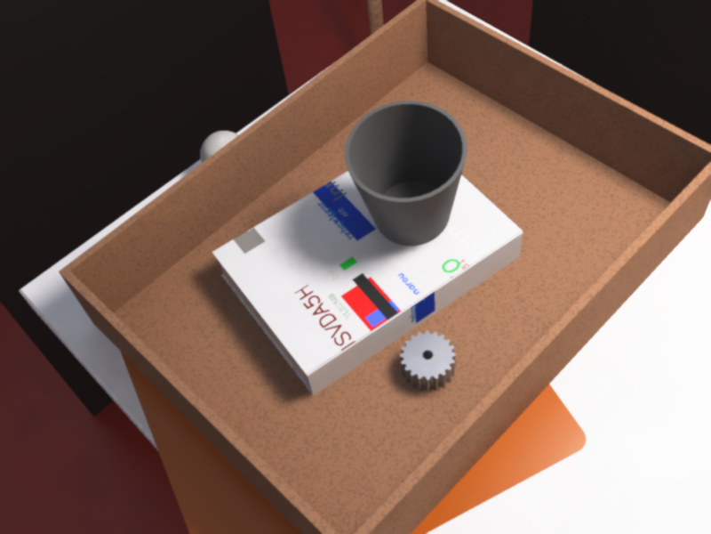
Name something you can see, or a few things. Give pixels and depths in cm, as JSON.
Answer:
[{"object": "gear", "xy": [427, 361], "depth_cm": 61.0}, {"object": "cup", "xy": [407, 167], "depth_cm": 66.3}, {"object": "book", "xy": [357, 275], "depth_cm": 64.2}]

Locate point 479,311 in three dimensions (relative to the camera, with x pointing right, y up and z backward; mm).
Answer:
(95, -34, -653)

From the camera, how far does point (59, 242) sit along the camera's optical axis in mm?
1163

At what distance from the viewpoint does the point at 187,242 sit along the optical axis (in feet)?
2.301

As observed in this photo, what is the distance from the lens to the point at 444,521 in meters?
0.566

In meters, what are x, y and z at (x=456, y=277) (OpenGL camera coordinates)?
(0.075, -0.008, -0.635)

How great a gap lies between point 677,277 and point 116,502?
3.321ft

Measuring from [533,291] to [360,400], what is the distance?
161 mm

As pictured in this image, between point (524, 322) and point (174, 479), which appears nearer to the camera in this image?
point (174, 479)

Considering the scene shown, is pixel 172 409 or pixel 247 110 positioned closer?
pixel 172 409

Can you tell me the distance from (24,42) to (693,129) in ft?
2.539

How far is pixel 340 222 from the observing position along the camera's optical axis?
2.206ft

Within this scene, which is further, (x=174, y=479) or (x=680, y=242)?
(x=680, y=242)

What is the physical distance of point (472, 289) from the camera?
2.180 feet

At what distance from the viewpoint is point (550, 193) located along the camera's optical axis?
2.334 ft

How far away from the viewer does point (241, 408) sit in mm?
624

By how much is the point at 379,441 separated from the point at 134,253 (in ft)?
0.786

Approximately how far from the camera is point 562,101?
71.2cm
